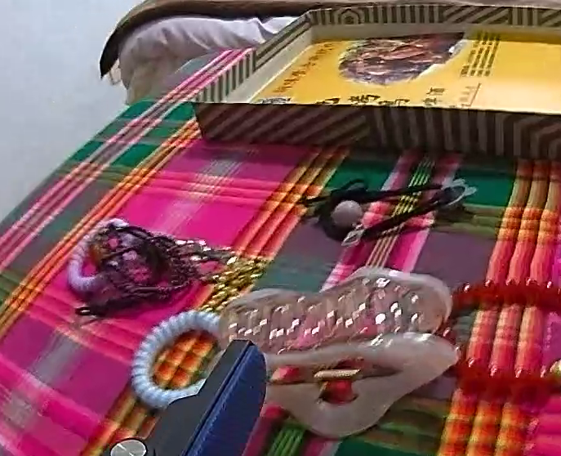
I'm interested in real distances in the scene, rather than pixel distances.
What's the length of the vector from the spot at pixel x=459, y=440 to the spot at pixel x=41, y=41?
About 1570 millimeters, straight-line.
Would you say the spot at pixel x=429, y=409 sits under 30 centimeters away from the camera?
yes
